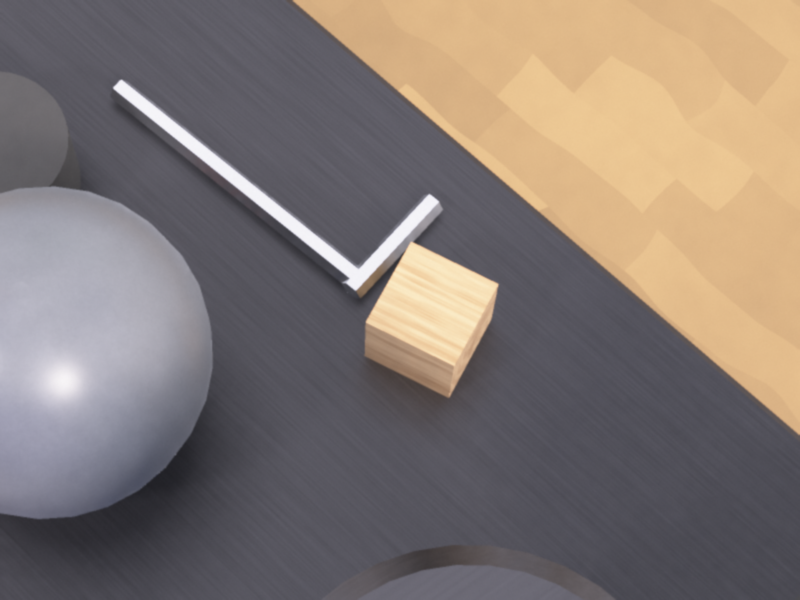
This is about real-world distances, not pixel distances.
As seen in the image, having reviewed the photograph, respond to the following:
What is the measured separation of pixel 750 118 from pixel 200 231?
3.551 feet

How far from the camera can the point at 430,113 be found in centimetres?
144.7

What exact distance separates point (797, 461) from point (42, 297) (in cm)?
16.9

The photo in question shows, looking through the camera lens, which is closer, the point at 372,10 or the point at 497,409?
the point at 497,409

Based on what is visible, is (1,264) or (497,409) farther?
(497,409)

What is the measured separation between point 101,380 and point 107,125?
102 millimetres

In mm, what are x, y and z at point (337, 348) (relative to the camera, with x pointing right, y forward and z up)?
(-14, 416, -11)

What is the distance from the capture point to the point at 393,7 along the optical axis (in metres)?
1.480

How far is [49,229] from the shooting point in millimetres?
356

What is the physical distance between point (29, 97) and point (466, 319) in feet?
0.356

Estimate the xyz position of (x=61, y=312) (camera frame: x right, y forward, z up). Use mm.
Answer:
(-63, 347, -2)

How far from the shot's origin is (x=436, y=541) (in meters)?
0.401

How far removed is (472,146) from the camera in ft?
4.716

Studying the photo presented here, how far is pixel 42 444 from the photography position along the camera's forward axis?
35.0 centimetres

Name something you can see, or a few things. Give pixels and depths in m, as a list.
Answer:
- block (429, 319): 0.397 m
- hex key (273, 209): 0.423 m

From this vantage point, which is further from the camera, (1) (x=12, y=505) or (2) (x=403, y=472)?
(2) (x=403, y=472)

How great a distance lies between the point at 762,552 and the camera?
1.319ft

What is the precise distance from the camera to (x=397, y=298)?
39.9cm
